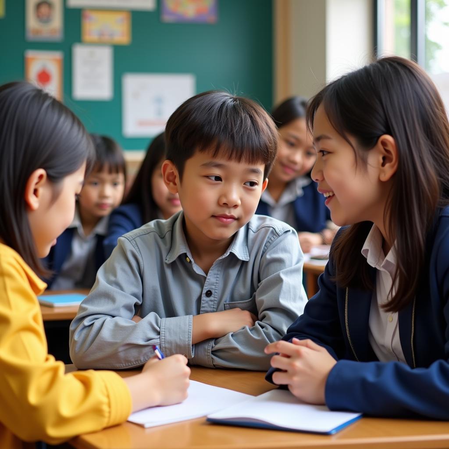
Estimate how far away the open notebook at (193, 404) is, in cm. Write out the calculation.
Endpoints: (128, 420), (251, 396)
Real size ~ 19.6 cm
Size in the image = sqrt((251 - 128)**2 + (420 - 396)**2) = 125 px
Focal length ~ 630 px
Depth = focal length * real size / size in the image = 630 * 19.6 / 125 = 98.8 cm
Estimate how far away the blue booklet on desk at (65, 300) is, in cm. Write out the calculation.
Endpoints: (38, 300), (85, 297)
Real size ~ 17.6 cm
Size in the image = sqrt((85 - 38)**2 + (300 - 297)**2) = 47 px
Depth = focal length * real size / size in the image = 630 * 17.6 / 47 = 235.9 cm
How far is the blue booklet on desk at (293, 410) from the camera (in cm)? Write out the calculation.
Endpoints: (227, 407), (357, 420)
Real size ~ 18.9 cm
Size in the image = sqrt((357 - 227)**2 + (420 - 407)**2) = 131 px
Depth = focal length * real size / size in the image = 630 * 18.9 / 131 = 90.9 cm
